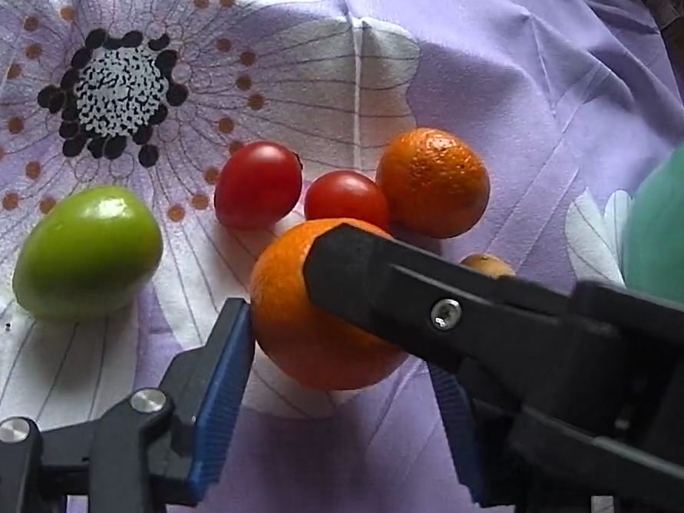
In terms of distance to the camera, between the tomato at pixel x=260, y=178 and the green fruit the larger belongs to the tomato.
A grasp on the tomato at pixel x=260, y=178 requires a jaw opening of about 27 millimetres.
